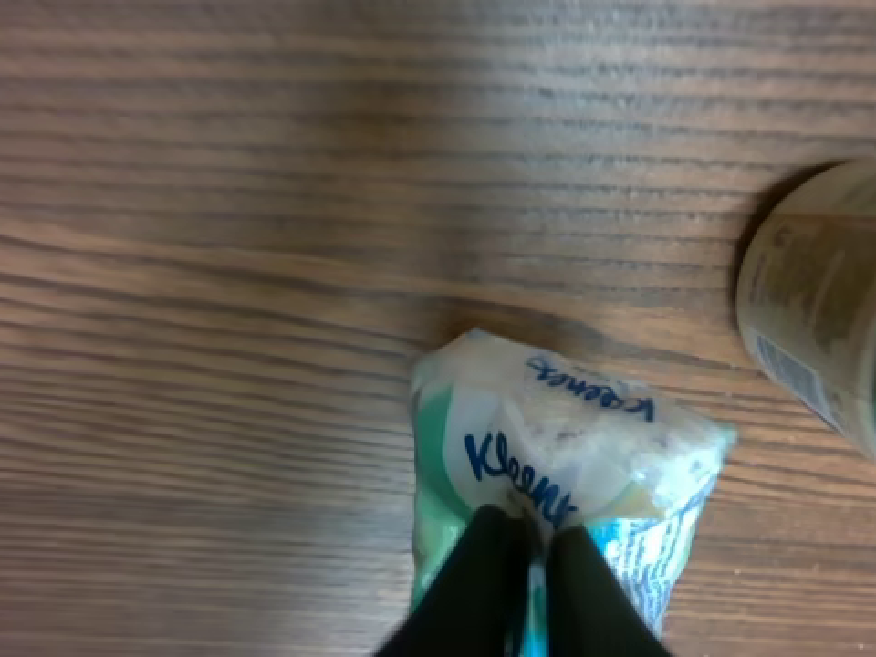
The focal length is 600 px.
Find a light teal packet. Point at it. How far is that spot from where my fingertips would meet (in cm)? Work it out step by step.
Where the fingertips would meet: pixel (520, 540), depth ≈ 9.5 cm
Light teal packet: pixel (550, 438), depth ≈ 9.0 cm
Ahead = object depth − fingertip depth = 9.0 − 9.5 = -0.5 cm
Right of the fingertips ≈ 0.5 cm
Down from the fingertips ≈ -1.7 cm
Straight-line distance = √(ahead² + right² + down²) = √((-0.5)² + 0.5² + (-1.7)²) = 1.8 cm
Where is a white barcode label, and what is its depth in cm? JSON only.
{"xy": [789, 371], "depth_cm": 13.9}
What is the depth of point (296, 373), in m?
0.16
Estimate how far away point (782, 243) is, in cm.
14.2
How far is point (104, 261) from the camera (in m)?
0.14
